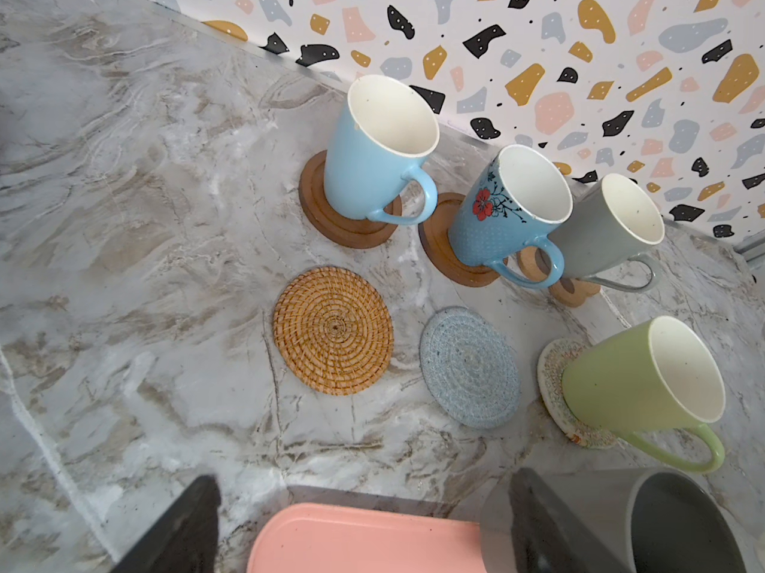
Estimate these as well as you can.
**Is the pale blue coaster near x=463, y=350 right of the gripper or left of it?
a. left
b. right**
b.

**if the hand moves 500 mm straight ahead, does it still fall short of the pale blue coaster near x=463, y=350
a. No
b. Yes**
a.

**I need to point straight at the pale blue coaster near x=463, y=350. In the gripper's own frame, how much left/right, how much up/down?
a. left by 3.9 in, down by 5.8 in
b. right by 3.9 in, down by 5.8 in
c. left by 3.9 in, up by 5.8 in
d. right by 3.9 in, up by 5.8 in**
b.

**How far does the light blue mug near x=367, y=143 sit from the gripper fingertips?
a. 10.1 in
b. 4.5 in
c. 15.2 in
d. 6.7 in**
a.

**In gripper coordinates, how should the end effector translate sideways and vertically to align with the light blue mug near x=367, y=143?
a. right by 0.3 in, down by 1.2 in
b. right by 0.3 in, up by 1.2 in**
b.

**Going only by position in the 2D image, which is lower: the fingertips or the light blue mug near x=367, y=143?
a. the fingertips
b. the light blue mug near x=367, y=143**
a.

